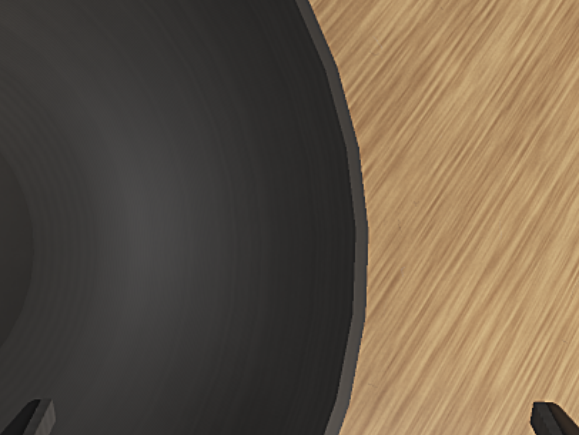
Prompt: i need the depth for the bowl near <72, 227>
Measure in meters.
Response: around 0.167 m

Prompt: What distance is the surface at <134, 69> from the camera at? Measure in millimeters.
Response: around 164 mm

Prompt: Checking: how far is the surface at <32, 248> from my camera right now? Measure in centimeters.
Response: around 16.4 cm

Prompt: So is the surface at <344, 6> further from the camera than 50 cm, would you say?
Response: no

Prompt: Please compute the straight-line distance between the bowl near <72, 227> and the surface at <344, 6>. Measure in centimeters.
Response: around 11.2 cm

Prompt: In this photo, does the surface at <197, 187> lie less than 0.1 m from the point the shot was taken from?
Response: no

